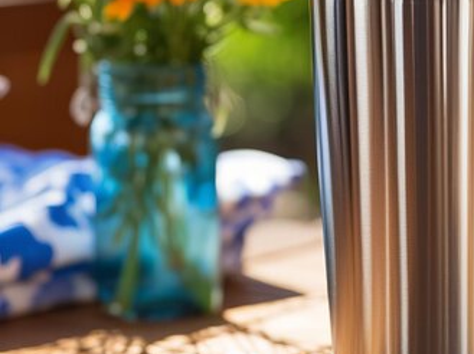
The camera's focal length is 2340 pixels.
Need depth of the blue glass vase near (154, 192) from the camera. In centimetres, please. 104
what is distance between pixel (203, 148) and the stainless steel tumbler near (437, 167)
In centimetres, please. 20
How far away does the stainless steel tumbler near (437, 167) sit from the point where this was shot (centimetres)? 87
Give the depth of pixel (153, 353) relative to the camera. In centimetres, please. 99
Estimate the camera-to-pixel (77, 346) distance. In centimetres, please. 100
